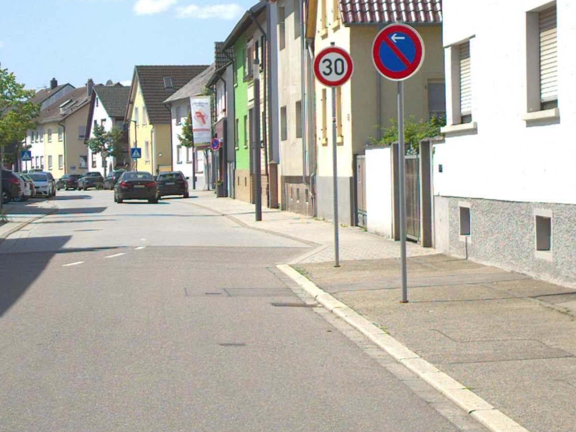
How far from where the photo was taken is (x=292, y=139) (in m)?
63.8

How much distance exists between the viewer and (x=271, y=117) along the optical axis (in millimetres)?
73607

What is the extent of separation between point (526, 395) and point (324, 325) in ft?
18.8

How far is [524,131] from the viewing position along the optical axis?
22.6 m

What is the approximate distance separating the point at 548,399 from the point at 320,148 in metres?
38.6

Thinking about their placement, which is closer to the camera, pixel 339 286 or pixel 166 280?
pixel 339 286

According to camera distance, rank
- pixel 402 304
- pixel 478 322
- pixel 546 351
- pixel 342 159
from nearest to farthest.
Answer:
pixel 546 351, pixel 478 322, pixel 402 304, pixel 342 159

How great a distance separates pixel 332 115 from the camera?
161 feet

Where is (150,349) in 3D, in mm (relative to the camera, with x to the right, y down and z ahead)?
(-1170, 1122, 14926)

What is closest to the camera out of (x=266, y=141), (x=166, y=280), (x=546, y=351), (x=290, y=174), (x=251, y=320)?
(x=546, y=351)

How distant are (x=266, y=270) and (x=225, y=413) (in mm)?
15328

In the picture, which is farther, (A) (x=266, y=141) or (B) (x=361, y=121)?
(A) (x=266, y=141)

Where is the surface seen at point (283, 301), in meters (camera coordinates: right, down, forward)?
(-0.05, 0.98, 20.51)

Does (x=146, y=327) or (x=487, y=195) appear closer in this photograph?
(x=146, y=327)

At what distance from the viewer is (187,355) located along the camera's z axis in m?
14.5

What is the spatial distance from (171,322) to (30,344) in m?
2.50

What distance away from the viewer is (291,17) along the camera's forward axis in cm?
6370

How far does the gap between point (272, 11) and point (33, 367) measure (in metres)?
51.1

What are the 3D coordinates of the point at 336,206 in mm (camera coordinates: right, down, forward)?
(1337, -271, 48314)

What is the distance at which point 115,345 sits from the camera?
15.2 metres

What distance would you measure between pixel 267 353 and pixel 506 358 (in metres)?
2.12

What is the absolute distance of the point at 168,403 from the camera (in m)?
11.4

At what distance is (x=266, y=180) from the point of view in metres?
74.0
